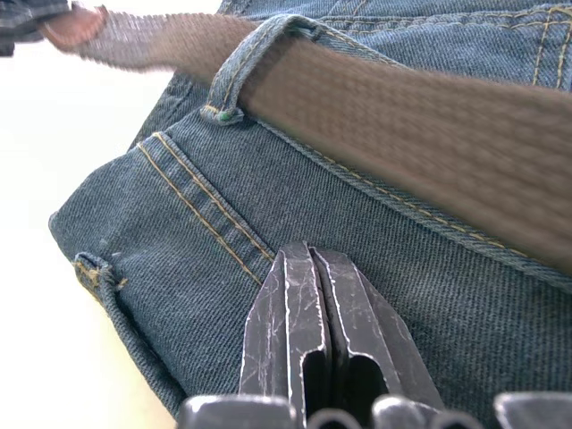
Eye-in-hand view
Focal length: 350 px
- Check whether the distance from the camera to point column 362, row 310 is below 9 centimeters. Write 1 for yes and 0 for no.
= 1
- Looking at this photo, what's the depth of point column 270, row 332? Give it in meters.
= 0.062
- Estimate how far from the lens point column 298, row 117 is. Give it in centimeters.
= 11.0
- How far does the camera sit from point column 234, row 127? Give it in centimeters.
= 12.4
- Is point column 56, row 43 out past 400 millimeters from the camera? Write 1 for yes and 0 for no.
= 0
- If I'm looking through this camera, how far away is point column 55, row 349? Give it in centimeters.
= 13.0
